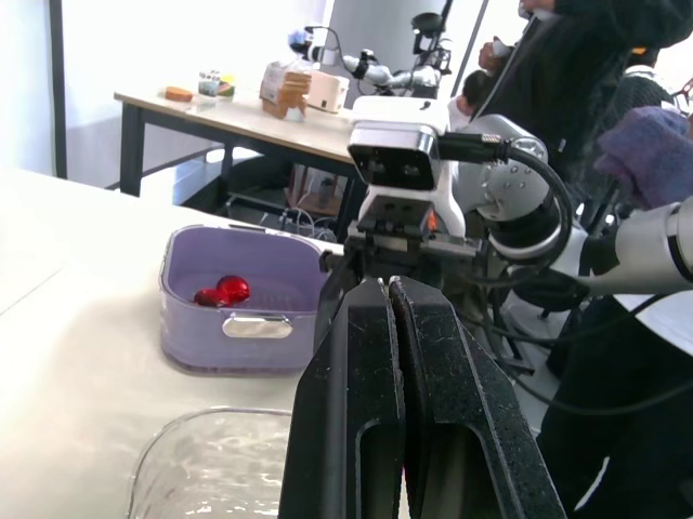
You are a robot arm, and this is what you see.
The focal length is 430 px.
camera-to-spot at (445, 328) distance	6.9 centimeters.
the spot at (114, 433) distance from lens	28.6 centimeters.
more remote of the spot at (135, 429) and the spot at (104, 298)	The spot at (104, 298).
